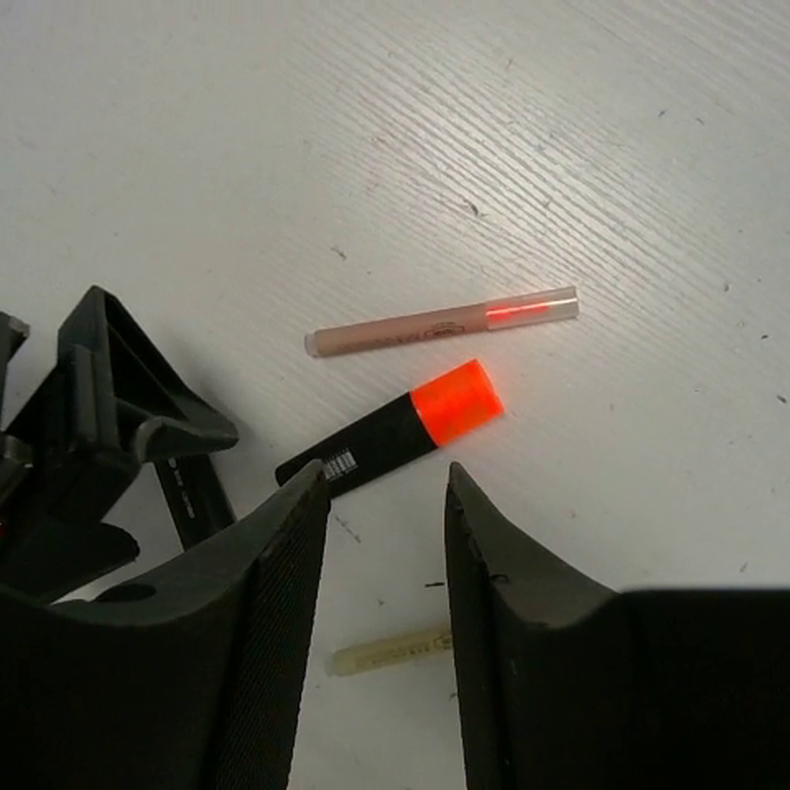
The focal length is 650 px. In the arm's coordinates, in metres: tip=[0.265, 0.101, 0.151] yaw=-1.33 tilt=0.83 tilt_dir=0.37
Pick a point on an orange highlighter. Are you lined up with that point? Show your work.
Orange highlighter: pixel (395, 432)
Going straight down, the gripper lands at: (440, 423)
Gap right in the picture ≈ -0.019 m
Gap up in the picture ≈ -0.003 m
Picture right, in the arm's axes = (cos(yaw), sin(yaw)) = (cos(-1.33), sin(-1.33)) = (0.238, -0.971)
Picture up, in the arm's axes = (-sin(yaw), cos(yaw)) = (0.971, 0.238)
Move = gap right × picture right + gap up × picture up = -0.019 × (0.238, -0.971) + (-0.003) × (0.971, 0.238) = (-0.007, 0.018) m
New position = tip + move = (0.265, 0.101) + (-0.007, 0.018) = (0.258, 0.119) m
Length of the move = √((-0.007)² + 0.018²) = 0.019 m
Lined up (within 0.02 m)? 0.019 < 0.02, so yes
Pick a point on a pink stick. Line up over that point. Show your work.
Pink stick: pixel (445, 321)
Going straight down, the gripper lands at: (440, 423)
Gap right in the picture ≈ 0.000 m
Gap up in the picture ≈ 0.043 m
Picture right, in the arm's axes = (cos(yaw), sin(yaw)) = (cos(-1.33), sin(-1.33)) = (0.238, -0.971)
Picture up, in the arm's axes = (-sin(yaw), cos(yaw)) = (0.971, 0.238)
Move = gap right × picture right + gap up × picture up = 0.000 × (0.238, -0.971) + 0.043 × (0.971, 0.238) = (0.042, 0.010) m
New position = tip + move = (0.265, 0.101) + (0.042, 0.010) = (0.307, 0.111) m
Length of the move = √(0.042² + 0.010²) = 0.043 m
Lined up before the move (within 0.02 m)? 0.043 ≥ 0.02, so no
